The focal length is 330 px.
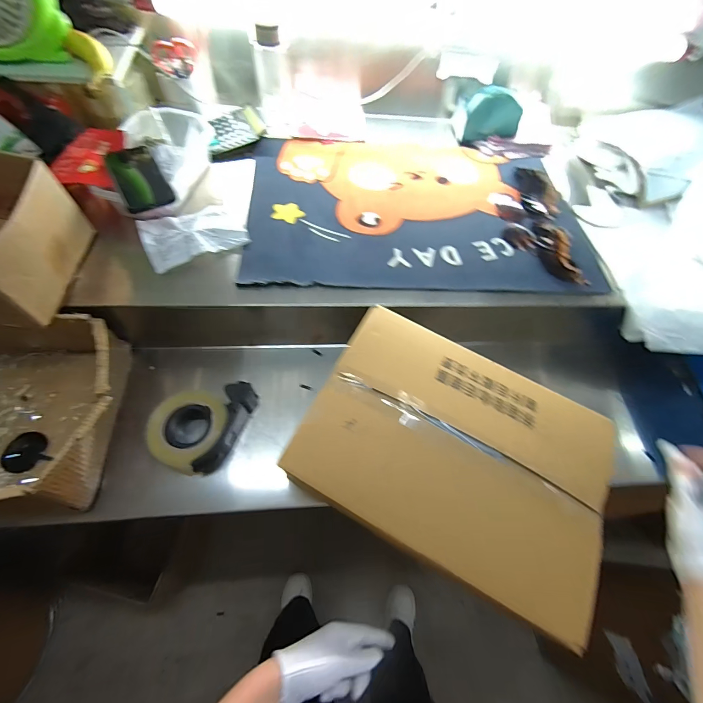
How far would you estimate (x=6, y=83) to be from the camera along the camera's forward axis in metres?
0.587

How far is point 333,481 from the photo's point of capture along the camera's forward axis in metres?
0.433

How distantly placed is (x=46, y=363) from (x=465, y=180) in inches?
35.90

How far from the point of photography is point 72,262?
53.4cm

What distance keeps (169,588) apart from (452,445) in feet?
3.682

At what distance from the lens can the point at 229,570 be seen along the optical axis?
1094mm

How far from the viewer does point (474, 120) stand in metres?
0.773

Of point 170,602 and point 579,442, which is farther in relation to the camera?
point 170,602

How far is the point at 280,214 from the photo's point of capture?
0.646m

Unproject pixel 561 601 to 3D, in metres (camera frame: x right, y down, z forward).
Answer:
(0.246, 0.293, 0.387)

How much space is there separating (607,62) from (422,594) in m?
1.662

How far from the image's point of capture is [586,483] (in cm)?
44.2

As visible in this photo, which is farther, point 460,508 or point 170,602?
point 170,602

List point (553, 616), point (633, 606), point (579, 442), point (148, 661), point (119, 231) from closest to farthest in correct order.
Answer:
point (553, 616) → point (579, 442) → point (119, 231) → point (633, 606) → point (148, 661)

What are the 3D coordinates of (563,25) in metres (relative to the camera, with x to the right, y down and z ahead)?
(0.494, -0.759, 0.770)

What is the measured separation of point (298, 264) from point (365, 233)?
0.152 metres

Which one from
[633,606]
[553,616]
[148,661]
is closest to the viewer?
[553,616]

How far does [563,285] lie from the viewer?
2.020 ft

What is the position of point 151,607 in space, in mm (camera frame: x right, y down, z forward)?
(-621, 795, 1027)

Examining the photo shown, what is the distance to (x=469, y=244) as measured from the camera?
64.7 centimetres

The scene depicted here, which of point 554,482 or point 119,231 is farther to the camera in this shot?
point 119,231

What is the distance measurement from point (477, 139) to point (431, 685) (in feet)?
5.204

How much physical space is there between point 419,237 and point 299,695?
2.264ft
